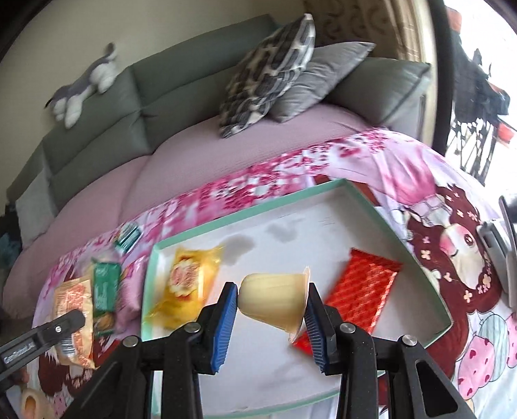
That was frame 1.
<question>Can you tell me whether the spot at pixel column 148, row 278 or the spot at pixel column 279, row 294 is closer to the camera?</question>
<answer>The spot at pixel column 279, row 294.</answer>
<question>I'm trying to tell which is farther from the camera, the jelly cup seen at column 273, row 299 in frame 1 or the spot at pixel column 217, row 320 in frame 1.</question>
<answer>The jelly cup seen at column 273, row 299 in frame 1.</answer>
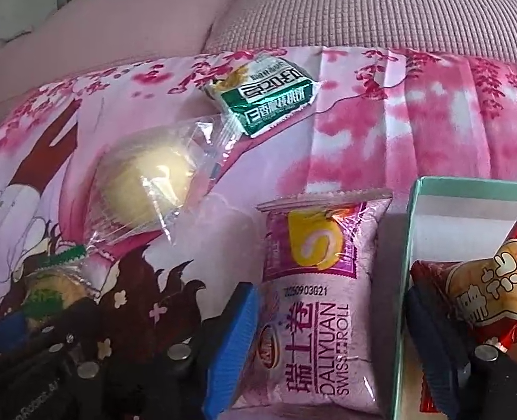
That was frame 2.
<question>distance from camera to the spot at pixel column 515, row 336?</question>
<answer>7.3 cm.</answer>
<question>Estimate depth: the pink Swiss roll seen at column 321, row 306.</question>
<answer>11.5 cm.</answer>
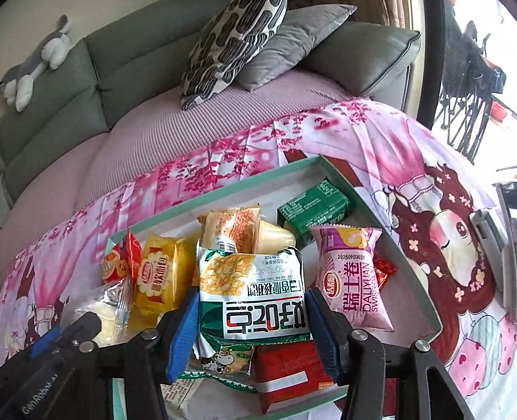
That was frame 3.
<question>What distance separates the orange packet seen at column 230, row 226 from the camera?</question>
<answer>20.1 cm.</answer>
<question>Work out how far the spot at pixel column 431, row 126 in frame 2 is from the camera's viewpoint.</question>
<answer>18.5 cm.</answer>
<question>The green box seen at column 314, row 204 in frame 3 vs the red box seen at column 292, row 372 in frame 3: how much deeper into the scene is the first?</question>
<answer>9.7 cm.</answer>
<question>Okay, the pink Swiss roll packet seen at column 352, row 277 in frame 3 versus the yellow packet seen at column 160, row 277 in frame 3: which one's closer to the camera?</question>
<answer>The pink Swiss roll packet.</answer>
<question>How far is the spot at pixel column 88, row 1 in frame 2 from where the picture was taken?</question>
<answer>61.5 cm.</answer>
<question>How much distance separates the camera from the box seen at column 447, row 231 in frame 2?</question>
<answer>14.5 cm.</answer>
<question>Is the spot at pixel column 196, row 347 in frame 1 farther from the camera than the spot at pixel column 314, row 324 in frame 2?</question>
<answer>No.</answer>
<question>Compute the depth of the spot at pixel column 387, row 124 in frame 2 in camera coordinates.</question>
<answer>19.4 cm.</answer>
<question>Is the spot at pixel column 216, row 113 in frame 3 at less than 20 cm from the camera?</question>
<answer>No.</answer>
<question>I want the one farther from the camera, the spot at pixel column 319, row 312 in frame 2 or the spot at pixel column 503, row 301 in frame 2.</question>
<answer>The spot at pixel column 319, row 312 in frame 2.</answer>
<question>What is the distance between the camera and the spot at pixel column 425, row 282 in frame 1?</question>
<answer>14.4 cm.</answer>
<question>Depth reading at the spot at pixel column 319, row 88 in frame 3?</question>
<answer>47.5 cm.</answer>
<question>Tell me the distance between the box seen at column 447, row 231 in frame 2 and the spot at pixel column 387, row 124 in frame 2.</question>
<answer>8.5 cm.</answer>
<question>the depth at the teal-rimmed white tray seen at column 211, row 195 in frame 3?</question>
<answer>25.9 cm.</answer>
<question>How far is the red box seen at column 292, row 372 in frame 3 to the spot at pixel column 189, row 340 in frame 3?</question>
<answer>8.6 cm.</answer>
